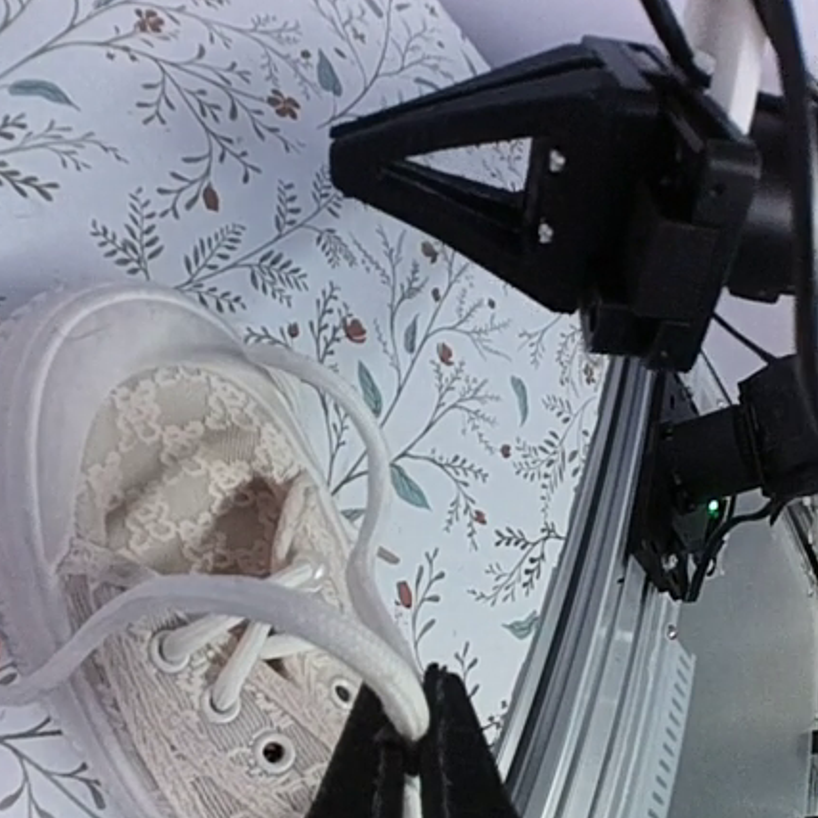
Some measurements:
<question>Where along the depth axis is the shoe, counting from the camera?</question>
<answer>5.7 inches</answer>
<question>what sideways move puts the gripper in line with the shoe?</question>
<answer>2.4 inches to the left</answer>
